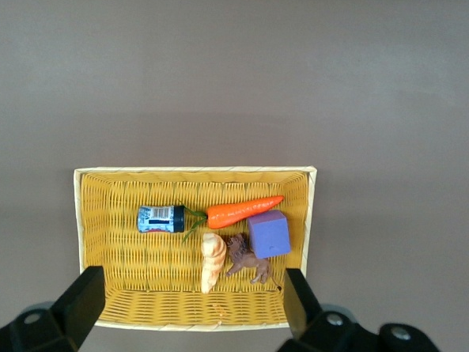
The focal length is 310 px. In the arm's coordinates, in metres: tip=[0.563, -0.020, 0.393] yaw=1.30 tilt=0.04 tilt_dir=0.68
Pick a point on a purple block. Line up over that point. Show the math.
Purple block: pixel (270, 235)
Where the gripper would land: (201, 171)
Gap right in the image: about 0.111 m
Gap up in the image: about -0.109 m
Image right, in the arm's axes = (cos(yaw), sin(yaw)) = (cos(1.30), sin(1.30)) = (0.267, 0.964)
Image up, in the arm's axes = (-sin(yaw), cos(yaw)) = (-0.964, 0.267)
Move = gap right * image right + gap up * image up = 0.111 * (0.267, 0.964) + (-0.109) * (-0.964, 0.267) = (0.135, 0.078) m
Goal = tip + move = (0.563, -0.020) + (0.135, 0.078) = (0.698, 0.058) m
Length of the move = sqrt(0.135^2 + 0.078^2) = 0.156 m
Lined up to begin with (within 0.02 m)? 0.156 >= 0.02, so no
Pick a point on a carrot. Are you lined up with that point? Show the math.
Carrot: pixel (243, 210)
Where the gripper would land: (201, 171)
Gap right in the image: about 0.072 m
Gap up in the image: about -0.076 m
Image right, in the arm's axes = (cos(yaw), sin(yaw)) = (cos(1.30), sin(1.30)) = (0.267, 0.964)
Image up, in the arm's axes = (-sin(yaw), cos(yaw)) = (-0.964, 0.267)
Move = gap right * image right + gap up * image up = 0.072 * (0.267, 0.964) + (-0.076) * (-0.964, 0.267) = (0.092, 0.049) m
Goal = tip + move = (0.563, -0.020) + (0.092, 0.049) = (0.655, 0.029) m
Length of the move = sqrt(0.092^2 + 0.049^2) = 0.104 m
Lined up (within 0.02 m)? 0.104 >= 0.02, so no
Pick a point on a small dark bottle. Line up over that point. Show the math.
Small dark bottle: pixel (160, 218)
Where the gripper would land: (201, 171)
Gap right in the image: about -0.071 m
Gap up in the image: about -0.081 m
Image right, in the arm's axes = (cos(yaw), sin(yaw)) = (cos(1.30), sin(1.30)) = (0.267, 0.964)
Image up, in the arm's axes = (-sin(yaw), cos(yaw)) = (-0.964, 0.267)
Move = gap right * image right + gap up * image up = -0.071 * (0.267, 0.964) + (-0.081) * (-0.964, 0.267) = (0.059, -0.090) m
Goal = tip + move = (0.563, -0.020) + (0.059, -0.090) = (0.622, -0.110) m
Length of the move = sqrt(0.059^2 + (-0.090)^2) = 0.108 m
Lined up to begin with (within 0.02 m)? 0.108 >= 0.02, so no
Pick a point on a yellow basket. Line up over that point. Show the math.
Yellow basket: pixel (89, 210)
Where the gripper would land: (201, 171)
Gap right in the image: about -0.190 m
Gap up in the image: about -0.067 m
Image right, in the arm's axes = (cos(yaw), sin(yaw)) = (cos(1.30), sin(1.30)) = (0.267, 0.964)
Image up, in the arm's axes = (-sin(yaw), cos(yaw)) = (-0.964, 0.267)
Move = gap right * image right + gap up * image up = -0.190 * (0.267, 0.964) + (-0.067) * (-0.964, 0.267) = (0.014, -0.201) m
Goal = tip + move = (0.563, -0.020) + (0.014, -0.201) = (0.577, -0.221) m
Length of the move = sqrt(0.014^2 + (-0.201)^2) = 0.201 m
Lined up to begin with (within 0.02 m)? 0.201 >= 0.02, so no
